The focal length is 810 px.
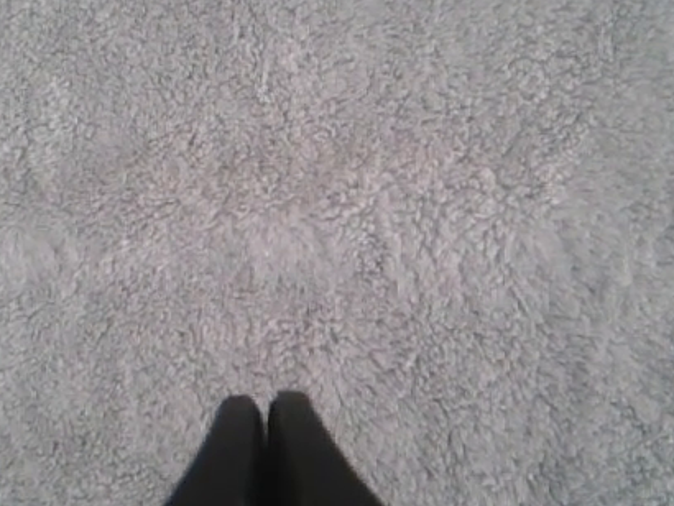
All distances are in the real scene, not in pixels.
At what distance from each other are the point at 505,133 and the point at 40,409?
5.57 inches

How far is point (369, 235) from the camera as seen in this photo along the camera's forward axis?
201mm

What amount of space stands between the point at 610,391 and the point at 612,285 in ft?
0.078

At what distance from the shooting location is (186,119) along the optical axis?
21.4 centimetres

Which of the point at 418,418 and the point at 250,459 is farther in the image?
the point at 418,418

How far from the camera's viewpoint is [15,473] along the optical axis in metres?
0.216

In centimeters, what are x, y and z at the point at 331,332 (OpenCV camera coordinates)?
(-0.1, 2.0, 20.2)

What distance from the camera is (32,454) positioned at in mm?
216

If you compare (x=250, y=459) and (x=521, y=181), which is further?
(x=521, y=181)

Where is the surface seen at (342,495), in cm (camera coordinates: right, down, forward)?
(0.1, 2.6, 8.9)

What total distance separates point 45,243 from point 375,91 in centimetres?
10.0

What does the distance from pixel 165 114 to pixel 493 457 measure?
4.74 inches

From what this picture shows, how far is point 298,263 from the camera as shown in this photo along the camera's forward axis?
0.672 feet

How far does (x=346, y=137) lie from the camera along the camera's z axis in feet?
0.671

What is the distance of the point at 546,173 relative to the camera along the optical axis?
194 mm

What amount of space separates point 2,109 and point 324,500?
183 mm

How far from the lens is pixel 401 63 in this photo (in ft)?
0.665

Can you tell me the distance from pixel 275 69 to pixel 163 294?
0.217ft

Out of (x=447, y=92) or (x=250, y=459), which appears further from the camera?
(x=447, y=92)

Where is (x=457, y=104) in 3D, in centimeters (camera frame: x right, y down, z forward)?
(2.9, -3.6, 19.9)

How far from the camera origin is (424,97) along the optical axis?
20.1 cm
